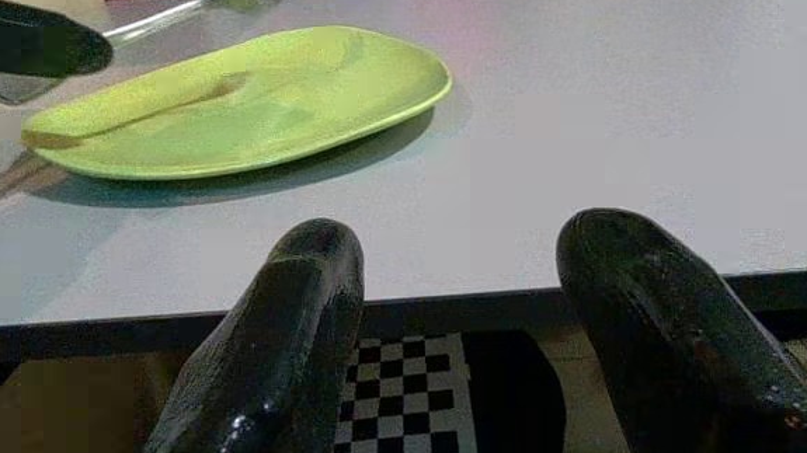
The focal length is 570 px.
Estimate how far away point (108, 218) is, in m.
0.235
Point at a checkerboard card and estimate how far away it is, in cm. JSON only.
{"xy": [404, 438], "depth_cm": 65.0}
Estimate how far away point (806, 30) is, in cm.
34.2
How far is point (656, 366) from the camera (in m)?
0.069
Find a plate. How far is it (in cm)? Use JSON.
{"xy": [271, 100], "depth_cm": 33.1}
